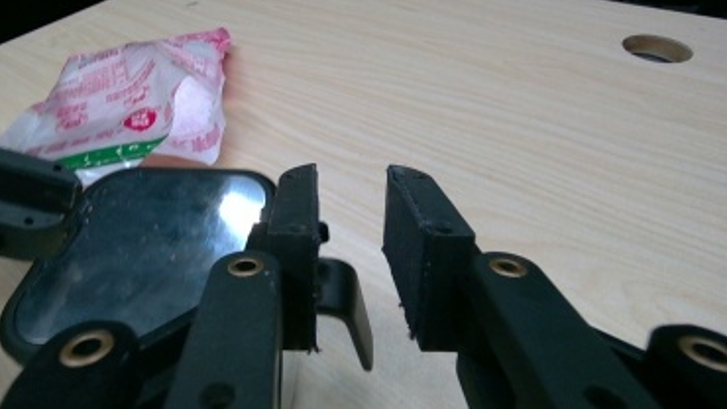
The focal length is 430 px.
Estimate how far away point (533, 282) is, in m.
0.066
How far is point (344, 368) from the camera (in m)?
0.187
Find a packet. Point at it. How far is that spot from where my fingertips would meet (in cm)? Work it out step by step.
Where the fingertips would meet: at (349, 197), depth: about 11.2 cm
Packet: at (132, 107), depth: about 26.2 cm
Forward = object depth - fingertip depth = 26.2 - 11.2 = 15.0 cm
Right of the fingertips: about -12.1 cm
Down from the fingertips: about -4.7 cm
Total distance = sqrt(forward^2 + right^2 + down^2) = sqrt(15.0^2 + (-12.1)^2 + (-4.7)^2) = 19.8 cm
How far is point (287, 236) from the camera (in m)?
0.075
